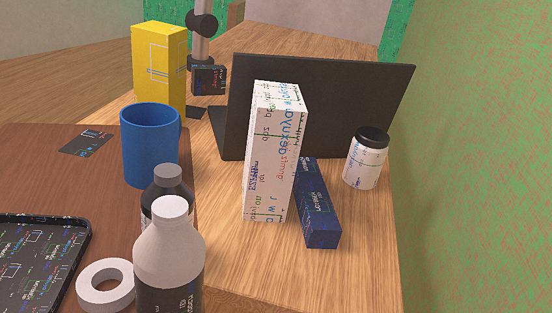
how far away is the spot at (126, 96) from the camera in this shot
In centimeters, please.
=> ~84 cm
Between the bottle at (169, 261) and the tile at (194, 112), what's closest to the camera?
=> the bottle
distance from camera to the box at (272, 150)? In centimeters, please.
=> ~49 cm
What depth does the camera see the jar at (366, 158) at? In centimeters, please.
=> ~62 cm
